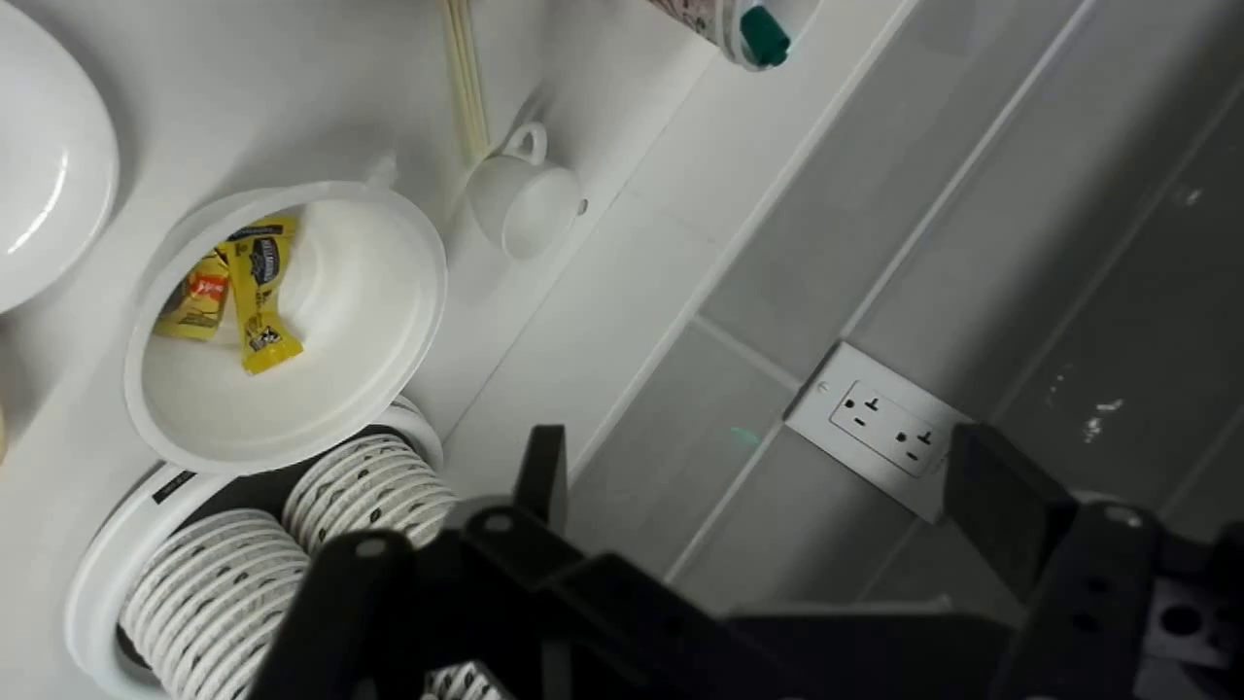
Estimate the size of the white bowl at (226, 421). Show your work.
Physical span ~ 15.0 cm
Edges: (128, 348), (442, 307)
Apparent span = sqrt((442 - 128)**2 + (348 - 307)**2) = 317 px
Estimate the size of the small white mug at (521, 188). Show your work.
Physical span ~ 6.7 cm
Edges: (492, 157), (564, 233)
Apparent span = sqrt((564 - 492)**2 + (233 - 157)**2) = 105 px
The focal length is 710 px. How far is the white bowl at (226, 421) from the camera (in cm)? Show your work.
Depth = focal length * physical span / apparent span = 710 * 15.0 / 317 = 33.6 cm
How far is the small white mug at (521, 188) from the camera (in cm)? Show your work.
Depth = focal length * physical span / apparent span = 710 * 6.7 / 105 = 45.3 cm
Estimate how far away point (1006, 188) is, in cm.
69.3
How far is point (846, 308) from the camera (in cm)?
73.1
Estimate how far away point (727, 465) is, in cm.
75.4
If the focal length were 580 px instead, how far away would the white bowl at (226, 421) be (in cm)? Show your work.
Depth = focal length * physical span / apparent span = 580 * 15.0 / 317 = 27.4 cm
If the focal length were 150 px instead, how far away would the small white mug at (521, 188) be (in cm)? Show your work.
Depth = focal length * physical span / apparent span = 150 * 6.7 / 105 = 9.6 cm
